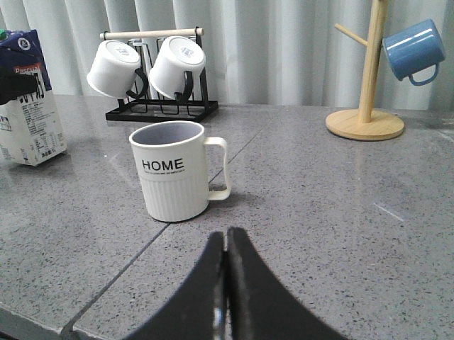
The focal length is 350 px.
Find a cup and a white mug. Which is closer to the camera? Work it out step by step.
Cup: at (167, 148), depth ≈ 35.4 cm
White mug: at (180, 59), depth ≈ 61.9 cm
Comparison: 35.4 < 61.9
Answer: cup
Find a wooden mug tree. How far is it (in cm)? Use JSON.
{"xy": [364, 123], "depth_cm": 60.4}
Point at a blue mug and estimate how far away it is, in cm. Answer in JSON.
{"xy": [413, 49], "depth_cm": 52.5}
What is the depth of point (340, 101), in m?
0.739
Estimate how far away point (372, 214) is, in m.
0.385
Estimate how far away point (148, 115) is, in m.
0.739
